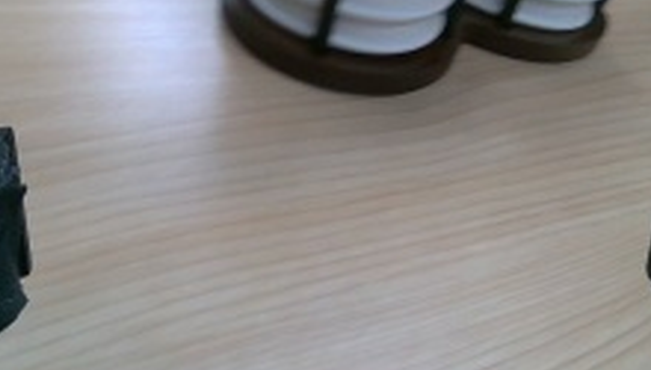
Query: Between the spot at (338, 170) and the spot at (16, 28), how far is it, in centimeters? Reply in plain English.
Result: Measured in 3D, the distance from the spot at (16, 28) to the spot at (338, 170) is 13.5 cm.
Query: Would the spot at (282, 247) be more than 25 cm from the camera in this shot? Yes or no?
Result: no
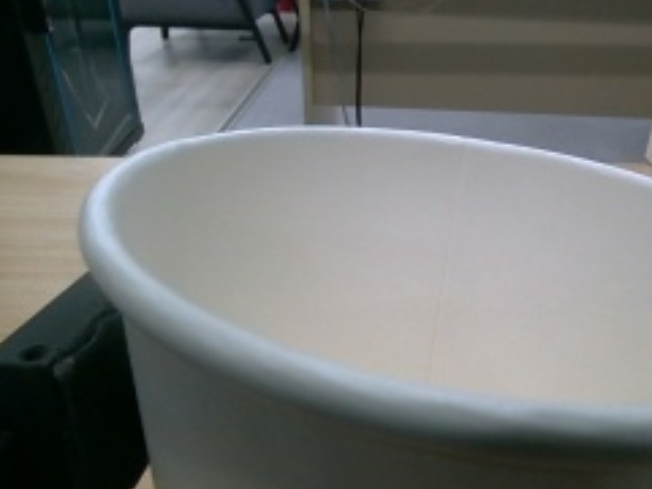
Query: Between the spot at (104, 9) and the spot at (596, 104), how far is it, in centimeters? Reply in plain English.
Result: Measured in 3D, the distance from the spot at (596, 104) to the spot at (104, 9) is 142.4 cm.
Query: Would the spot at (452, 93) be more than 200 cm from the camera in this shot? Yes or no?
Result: no
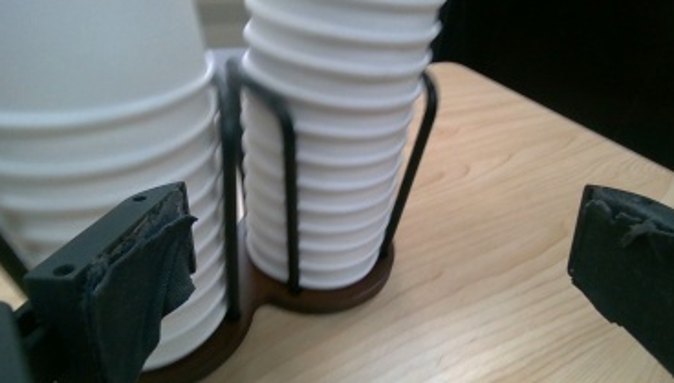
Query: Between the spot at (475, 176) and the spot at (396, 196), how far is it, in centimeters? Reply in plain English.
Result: Measured in 3D, the distance from the spot at (396, 196) to the spot at (475, 176) is 16.9 cm.
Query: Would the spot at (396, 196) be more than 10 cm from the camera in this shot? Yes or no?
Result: yes
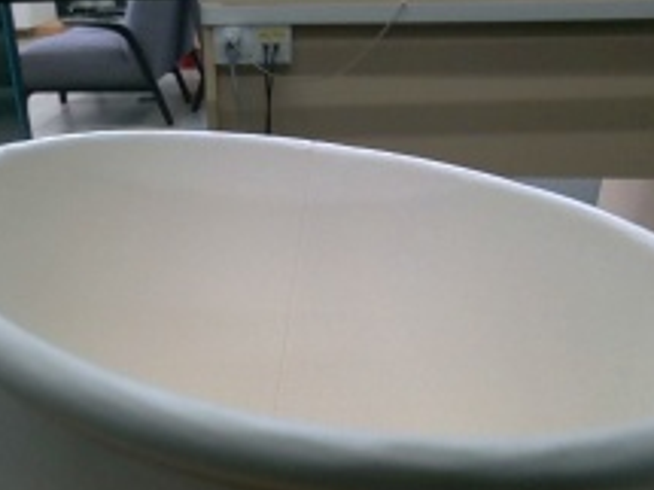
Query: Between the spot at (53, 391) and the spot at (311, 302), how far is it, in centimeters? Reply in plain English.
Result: Measured in 3D, the distance from the spot at (311, 302) to the spot at (53, 391) is 7.9 cm.
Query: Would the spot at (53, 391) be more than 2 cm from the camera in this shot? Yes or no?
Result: yes
